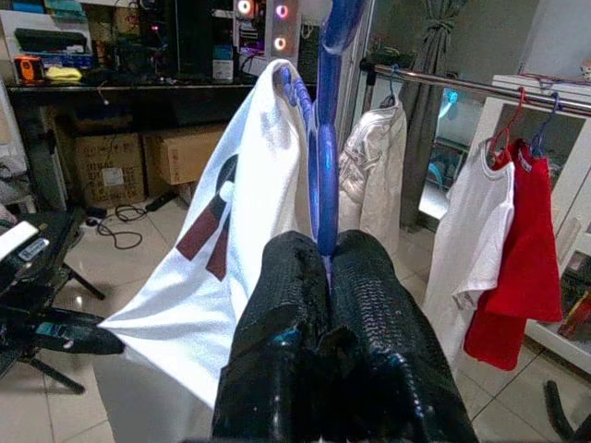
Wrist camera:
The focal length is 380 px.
Out of point (579,305) and point (151,343), closest to the camera is point (151,343).
Comparing how far point (584,113) and point (277,95) are from the camera, the farther is point (584,113).
The distance between the lens and point (585,363) is 110.4 centimetres.
In this image, the depth of point (505,190) is roughly 59.8 centimetres.
In the real scene, point (579,305) and point (584,113) are separated by 81.7 centimetres, point to point.
A straight line from point (585,363) to point (505,190) would be 87.5 centimetres long.
